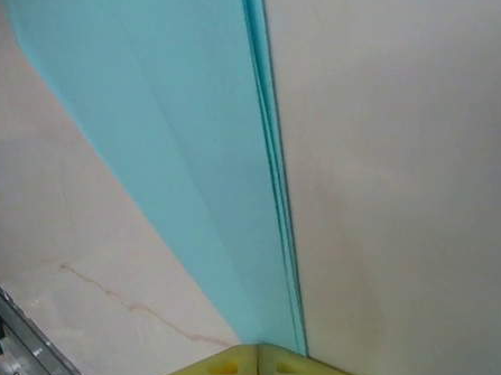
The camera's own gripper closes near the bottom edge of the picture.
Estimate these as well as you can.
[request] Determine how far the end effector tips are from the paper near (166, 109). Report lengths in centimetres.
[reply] 5.7
